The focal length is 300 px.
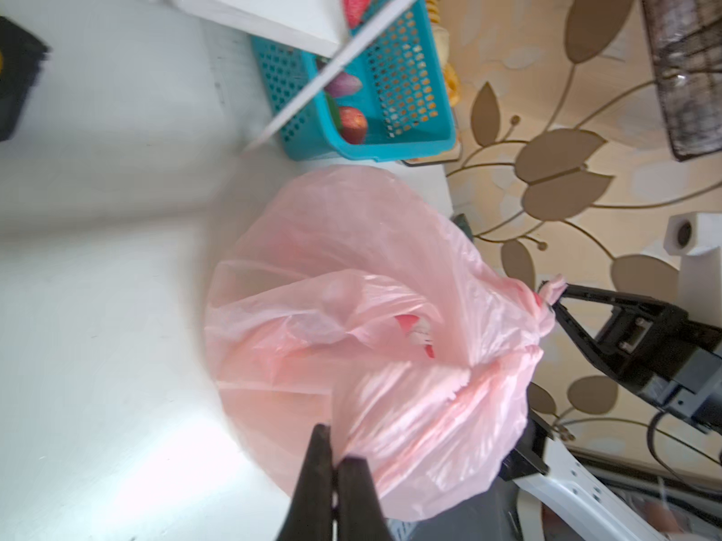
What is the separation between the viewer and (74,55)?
0.696ft

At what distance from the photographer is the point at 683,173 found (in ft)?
1.607

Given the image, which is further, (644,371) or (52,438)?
(644,371)

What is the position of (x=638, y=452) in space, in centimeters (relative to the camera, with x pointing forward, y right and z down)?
(61.3, 51.6, 32.0)

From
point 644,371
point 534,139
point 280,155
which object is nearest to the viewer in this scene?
point 644,371

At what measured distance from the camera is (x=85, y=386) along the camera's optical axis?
0.643ft

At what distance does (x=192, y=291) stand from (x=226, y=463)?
0.146 metres

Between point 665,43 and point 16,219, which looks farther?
point 665,43

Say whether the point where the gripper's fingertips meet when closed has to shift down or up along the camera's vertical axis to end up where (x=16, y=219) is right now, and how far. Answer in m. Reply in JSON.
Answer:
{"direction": "up", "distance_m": 0.082}

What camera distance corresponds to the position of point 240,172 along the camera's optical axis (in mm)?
301

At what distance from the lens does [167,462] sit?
0.226m

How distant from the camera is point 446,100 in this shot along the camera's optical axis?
17.08 inches

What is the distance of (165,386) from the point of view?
232 millimetres

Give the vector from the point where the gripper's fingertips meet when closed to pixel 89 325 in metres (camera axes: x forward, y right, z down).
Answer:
(0.108, -0.187, -0.014)

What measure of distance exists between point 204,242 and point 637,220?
2.132 ft

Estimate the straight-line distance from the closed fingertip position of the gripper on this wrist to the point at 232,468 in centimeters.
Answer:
23.0

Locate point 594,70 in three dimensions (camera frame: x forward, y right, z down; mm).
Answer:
(522, 373, -303)

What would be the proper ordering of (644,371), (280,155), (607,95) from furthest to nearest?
(607,95) > (280,155) > (644,371)

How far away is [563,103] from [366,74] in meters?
0.352

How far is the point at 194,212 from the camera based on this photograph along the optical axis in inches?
10.37

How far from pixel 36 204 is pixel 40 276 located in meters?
0.046

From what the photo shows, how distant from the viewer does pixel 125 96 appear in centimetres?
23.4

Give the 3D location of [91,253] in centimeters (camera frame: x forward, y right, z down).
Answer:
(20.6, -20.0, -1.2)

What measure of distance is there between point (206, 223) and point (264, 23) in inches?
6.73

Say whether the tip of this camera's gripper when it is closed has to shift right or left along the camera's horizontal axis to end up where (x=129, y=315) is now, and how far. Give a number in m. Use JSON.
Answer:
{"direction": "left", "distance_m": 0.171}

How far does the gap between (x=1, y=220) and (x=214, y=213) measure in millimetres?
138
